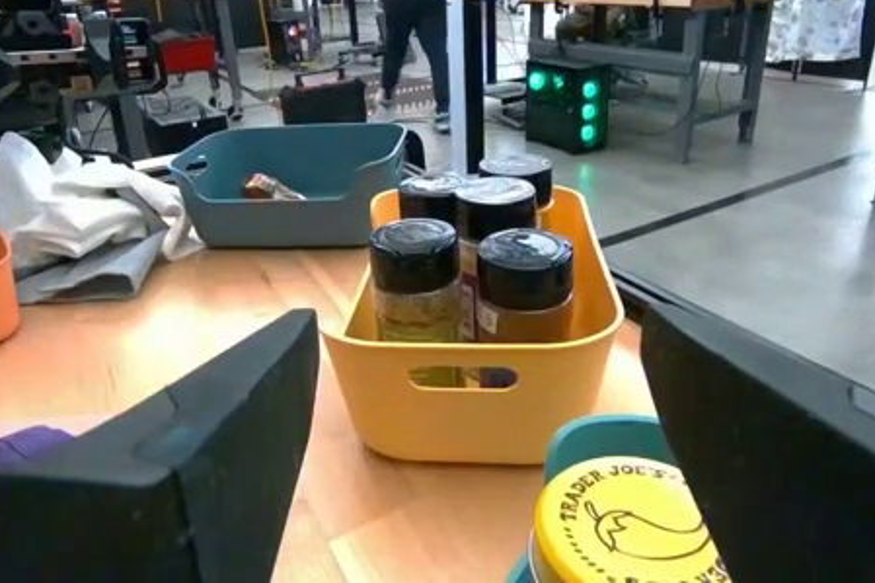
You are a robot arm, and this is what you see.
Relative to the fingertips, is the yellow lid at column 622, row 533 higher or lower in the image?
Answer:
Lower
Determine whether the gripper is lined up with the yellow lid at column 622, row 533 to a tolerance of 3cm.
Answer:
No
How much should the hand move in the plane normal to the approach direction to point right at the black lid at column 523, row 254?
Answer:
3.9cm right and 5.5cm down
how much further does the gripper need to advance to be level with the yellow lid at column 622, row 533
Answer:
0.8cm
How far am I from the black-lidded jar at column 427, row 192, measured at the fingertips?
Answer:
25.0cm
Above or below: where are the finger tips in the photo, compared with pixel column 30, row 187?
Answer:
Below
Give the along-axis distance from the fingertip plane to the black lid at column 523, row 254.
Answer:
17.0cm
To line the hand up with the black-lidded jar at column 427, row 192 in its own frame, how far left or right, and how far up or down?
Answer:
0.3cm left and 4.8cm down
